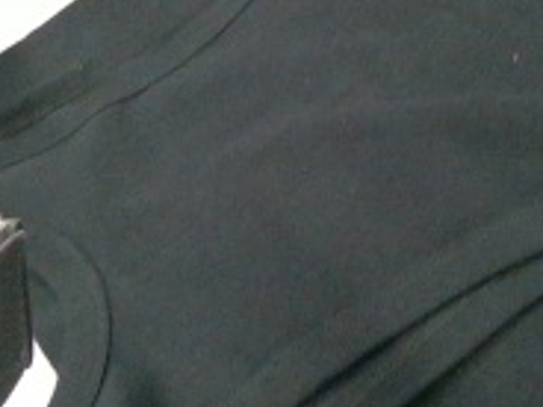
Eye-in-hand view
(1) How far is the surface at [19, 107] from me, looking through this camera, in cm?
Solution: 30.0 cm
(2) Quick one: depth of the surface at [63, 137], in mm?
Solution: 275 mm
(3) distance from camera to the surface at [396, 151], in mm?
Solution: 218 mm
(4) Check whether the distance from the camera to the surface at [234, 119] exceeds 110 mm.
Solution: Yes
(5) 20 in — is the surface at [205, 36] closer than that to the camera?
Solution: Yes
